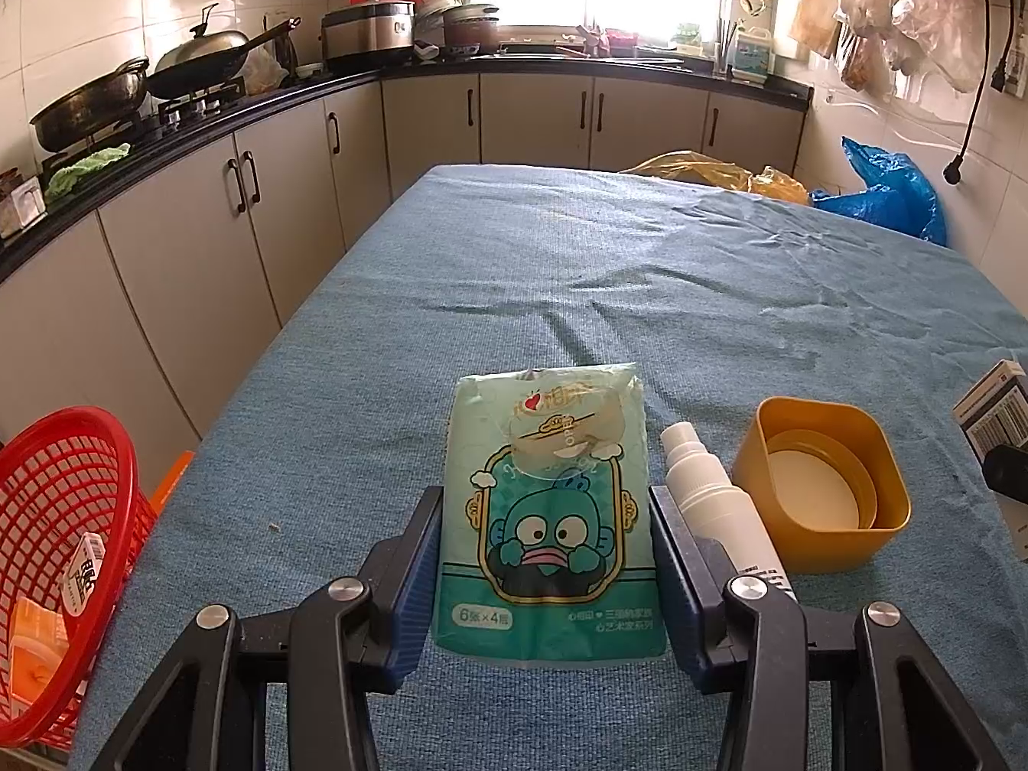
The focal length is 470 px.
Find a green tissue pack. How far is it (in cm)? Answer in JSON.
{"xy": [548, 518], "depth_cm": 10.1}
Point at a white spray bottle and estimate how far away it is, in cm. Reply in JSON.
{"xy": [720, 518], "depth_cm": 13.5}
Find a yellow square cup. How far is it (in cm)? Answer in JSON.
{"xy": [819, 479], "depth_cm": 16.6}
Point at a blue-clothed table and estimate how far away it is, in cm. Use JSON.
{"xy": [628, 296], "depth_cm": 27.7}
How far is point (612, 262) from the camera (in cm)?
30.8
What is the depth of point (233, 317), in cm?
88.4
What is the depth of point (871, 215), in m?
0.637
